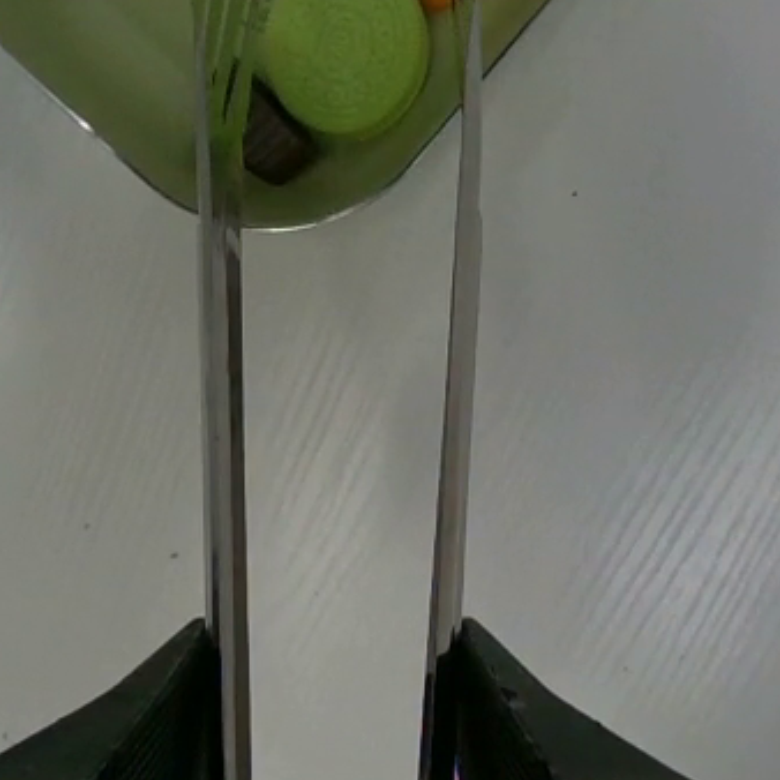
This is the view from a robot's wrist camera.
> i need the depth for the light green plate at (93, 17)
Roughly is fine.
approximately 24 cm
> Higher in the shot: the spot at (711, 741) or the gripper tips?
the gripper tips
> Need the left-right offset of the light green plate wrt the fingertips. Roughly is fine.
left 7 cm
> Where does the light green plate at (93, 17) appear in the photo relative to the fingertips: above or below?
above
